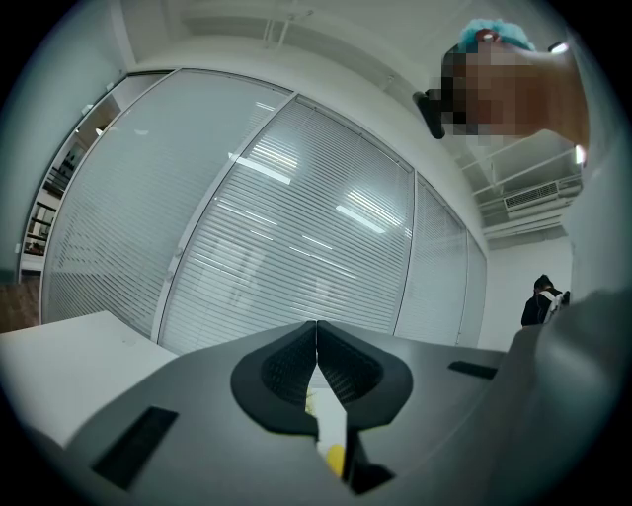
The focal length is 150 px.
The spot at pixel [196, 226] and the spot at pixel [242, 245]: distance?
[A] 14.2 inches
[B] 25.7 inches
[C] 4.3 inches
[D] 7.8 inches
D
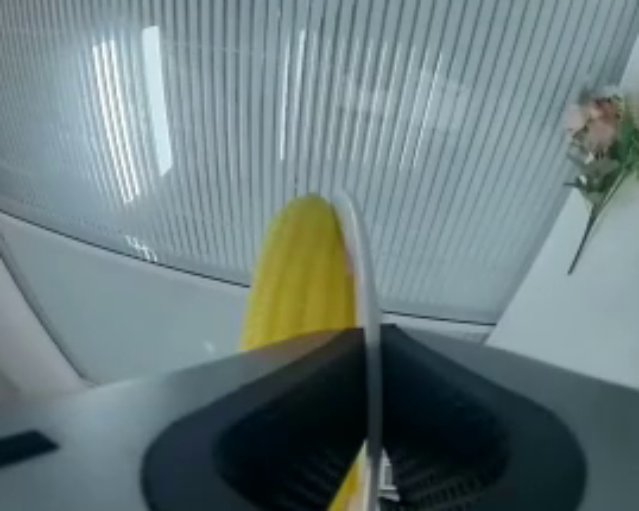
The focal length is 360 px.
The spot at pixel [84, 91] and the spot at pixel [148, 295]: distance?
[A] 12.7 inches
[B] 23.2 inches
B
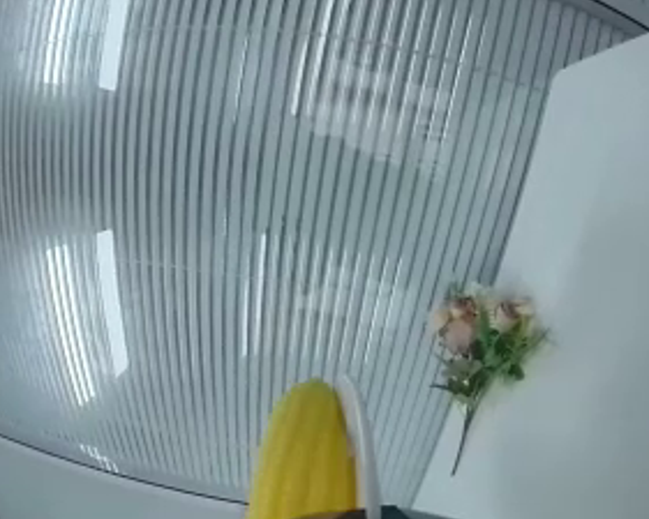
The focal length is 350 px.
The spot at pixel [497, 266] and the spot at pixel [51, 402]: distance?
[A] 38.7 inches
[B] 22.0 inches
A
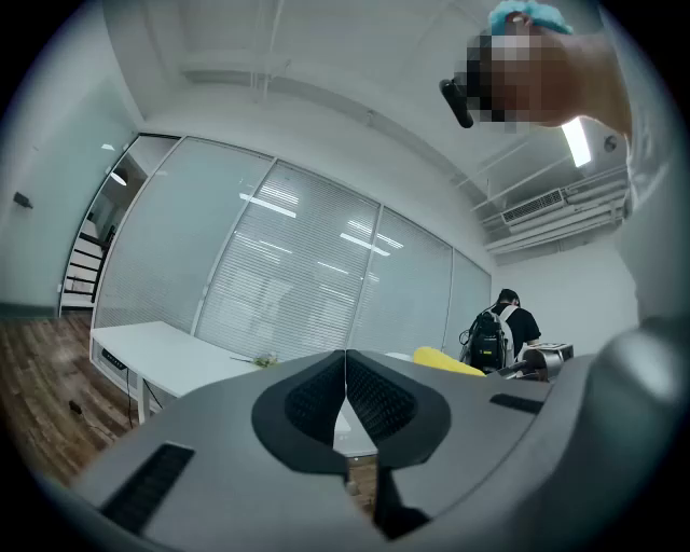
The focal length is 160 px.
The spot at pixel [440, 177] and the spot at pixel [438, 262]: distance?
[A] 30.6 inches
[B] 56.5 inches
B
